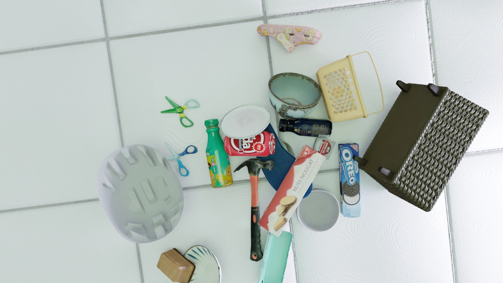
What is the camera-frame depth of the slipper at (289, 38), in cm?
108.5
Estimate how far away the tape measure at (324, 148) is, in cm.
113.2
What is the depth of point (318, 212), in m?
1.089
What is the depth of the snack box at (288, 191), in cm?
105.1
